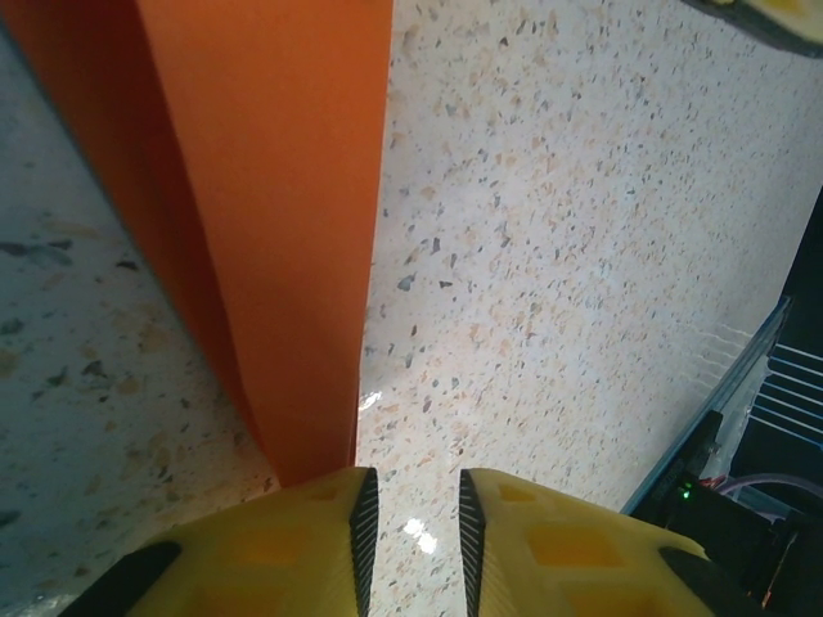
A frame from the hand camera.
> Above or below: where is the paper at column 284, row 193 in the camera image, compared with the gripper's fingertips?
above
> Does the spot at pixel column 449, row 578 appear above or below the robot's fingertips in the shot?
below
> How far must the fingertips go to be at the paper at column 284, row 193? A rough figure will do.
0.06 m
